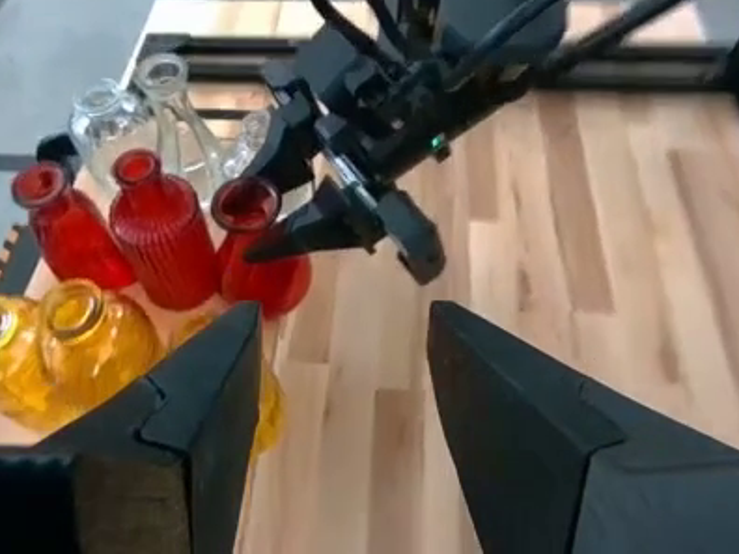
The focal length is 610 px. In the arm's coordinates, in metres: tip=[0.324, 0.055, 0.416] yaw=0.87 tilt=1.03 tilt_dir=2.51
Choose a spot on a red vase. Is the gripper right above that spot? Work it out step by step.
Red vase: pixel (81, 254)
Going straight down, the gripper lands: below the picture
Offset right in the picture ≈ -0.180 m
Offset up in the picture ≈ 0.181 m
Picture right, in the arm's axes = (cos(yaw), sin(yaw)) = (cos(0.87), sin(0.87)) = (0.645, 0.764)
Picture up, in the arm's axes = (-sin(yaw), cos(yaw)) = (-0.764, 0.645)
Move = offset right × picture right + offset up × picture up = -0.180 × (0.645, 0.764) + 0.181 × (-0.764, 0.645) = (-0.254, -0.021) m
New position = tip + move = (0.324, 0.055) + (-0.254, -0.021) = (0.070, 0.034) m
Length of the move = √((-0.254)² + (-0.021)²) = 0.255 m
Lined up (within 0.02 m)? 0.255 ≥ 0.02, so no
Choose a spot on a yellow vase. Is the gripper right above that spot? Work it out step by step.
Yellow vase: pixel (101, 346)
Going straight down, the gripper lands: below the picture
Offset right in the picture ≈ -0.130 m
Offset up in the picture ≈ 0.089 m
Picture right, in the arm's axes = (cos(yaw), sin(yaw)) = (cos(0.87), sin(0.87)) = (0.645, 0.764)
Picture up, in the arm's axes = (-sin(yaw), cos(yaw)) = (-0.764, 0.645)
Move = offset right × picture right + offset up × picture up = -0.130 × (0.645, 0.764) + 0.089 × (-0.764, 0.645) = (-0.152, -0.042) m
New position = tip + move = (0.324, 0.055) + (-0.152, -0.042) = (0.172, 0.013) m
Length of the move = √((-0.152)² + (-0.042)²) = 0.158 m
Lined up (within 0.02 m)? 0.158 ≥ 0.02, so no
